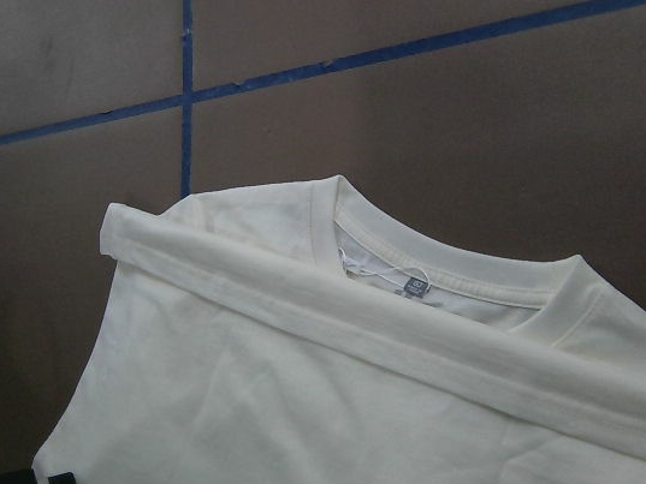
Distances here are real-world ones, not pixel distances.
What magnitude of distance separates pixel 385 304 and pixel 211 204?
0.545 feet

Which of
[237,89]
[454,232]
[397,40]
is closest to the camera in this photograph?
[454,232]

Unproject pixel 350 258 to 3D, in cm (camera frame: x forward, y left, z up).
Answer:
(38.3, -1.9, -1.2)

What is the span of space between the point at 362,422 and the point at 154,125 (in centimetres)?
29.7

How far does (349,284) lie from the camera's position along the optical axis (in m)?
0.376

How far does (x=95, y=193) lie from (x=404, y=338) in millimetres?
311

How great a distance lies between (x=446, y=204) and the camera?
0.363 m

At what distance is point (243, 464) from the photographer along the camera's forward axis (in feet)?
1.289

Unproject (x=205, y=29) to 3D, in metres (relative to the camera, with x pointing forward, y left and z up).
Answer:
(0.464, 0.098, 0.178)

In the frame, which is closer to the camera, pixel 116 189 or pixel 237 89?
pixel 237 89

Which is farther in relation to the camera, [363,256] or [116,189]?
[116,189]

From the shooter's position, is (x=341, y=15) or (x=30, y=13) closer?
(x=341, y=15)

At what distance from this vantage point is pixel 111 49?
0.510 meters

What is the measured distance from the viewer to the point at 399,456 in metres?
0.345

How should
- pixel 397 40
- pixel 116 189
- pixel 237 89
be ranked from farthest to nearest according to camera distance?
pixel 116 189, pixel 237 89, pixel 397 40

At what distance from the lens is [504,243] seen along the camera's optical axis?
1.131ft

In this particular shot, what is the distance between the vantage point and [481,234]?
13.84 inches

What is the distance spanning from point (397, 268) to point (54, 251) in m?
0.329

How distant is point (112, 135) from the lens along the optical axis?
0.495 metres

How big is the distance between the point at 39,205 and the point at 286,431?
32.8 centimetres

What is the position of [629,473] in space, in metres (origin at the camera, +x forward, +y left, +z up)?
(0.289, -0.160, -0.122)

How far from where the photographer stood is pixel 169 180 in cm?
46.2

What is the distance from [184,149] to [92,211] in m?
0.111
